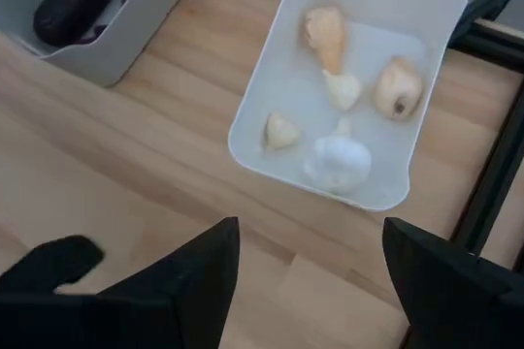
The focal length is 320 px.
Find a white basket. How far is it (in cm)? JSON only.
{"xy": [397, 27], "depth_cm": 30.9}
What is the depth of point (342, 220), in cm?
29.7
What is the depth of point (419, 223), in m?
0.29
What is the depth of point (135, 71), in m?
0.36
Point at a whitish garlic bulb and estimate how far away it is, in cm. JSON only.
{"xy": [343, 83], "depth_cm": 29.2}
